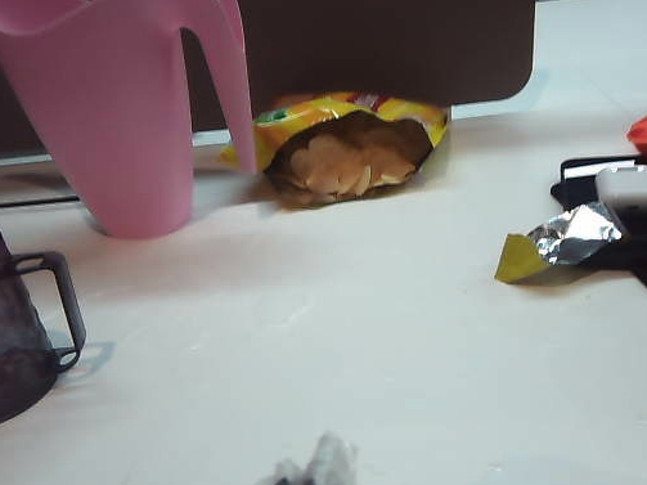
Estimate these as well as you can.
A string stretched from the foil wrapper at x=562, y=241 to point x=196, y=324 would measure 26 cm.
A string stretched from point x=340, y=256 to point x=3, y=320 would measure 23 cm.
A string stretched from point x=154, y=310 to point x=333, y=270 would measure 13 cm.
